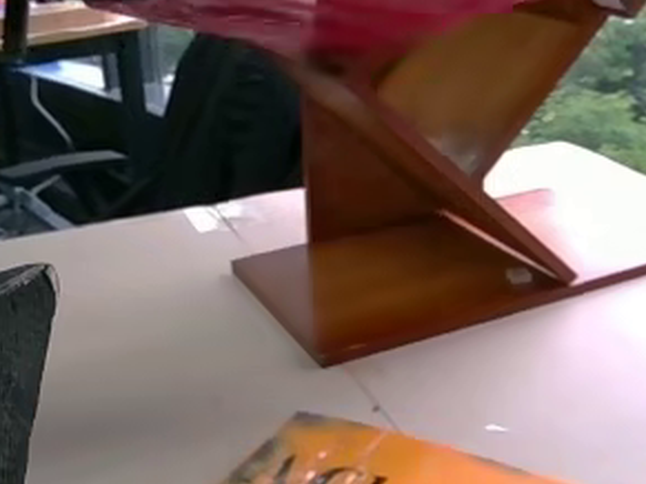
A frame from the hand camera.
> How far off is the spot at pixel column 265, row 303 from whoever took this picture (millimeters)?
592mm.
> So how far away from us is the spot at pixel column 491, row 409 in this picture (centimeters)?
46.5cm.
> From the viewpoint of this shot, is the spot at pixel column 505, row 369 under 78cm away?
Yes.
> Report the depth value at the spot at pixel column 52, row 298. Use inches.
4.0in.
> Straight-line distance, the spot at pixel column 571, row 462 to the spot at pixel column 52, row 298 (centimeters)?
35.8cm.
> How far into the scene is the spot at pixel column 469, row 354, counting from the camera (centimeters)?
52.1cm.
